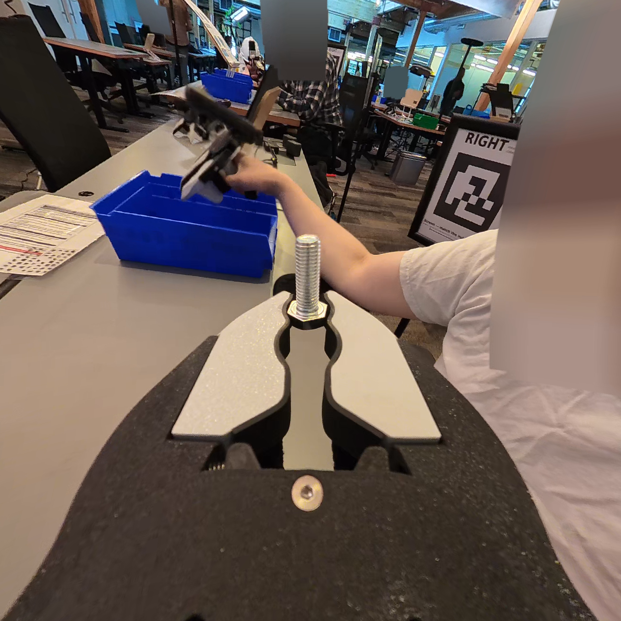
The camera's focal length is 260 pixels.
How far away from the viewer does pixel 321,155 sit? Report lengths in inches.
Depth: 83.4 in.
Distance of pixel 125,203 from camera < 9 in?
no
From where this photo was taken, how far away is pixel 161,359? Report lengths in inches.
Close to 14.0 in.
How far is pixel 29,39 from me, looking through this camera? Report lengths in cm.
Looks like 87.7 cm.
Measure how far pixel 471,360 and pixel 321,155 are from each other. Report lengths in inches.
The distance is about 87.9 in.
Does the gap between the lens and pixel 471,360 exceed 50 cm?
no
